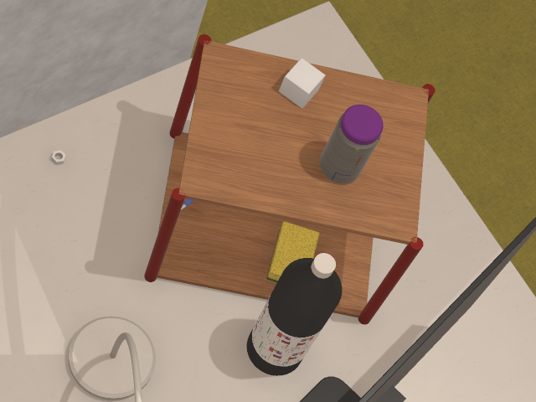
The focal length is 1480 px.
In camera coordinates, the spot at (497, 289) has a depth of 2.36 meters.
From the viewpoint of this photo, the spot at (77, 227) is 2.25 meters away.
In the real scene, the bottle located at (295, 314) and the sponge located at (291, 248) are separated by 0.27 meters, point to point.
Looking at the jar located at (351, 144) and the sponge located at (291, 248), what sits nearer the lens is the jar.
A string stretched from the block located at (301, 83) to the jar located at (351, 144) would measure 0.15 meters.
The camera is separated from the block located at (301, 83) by 2.07 meters.
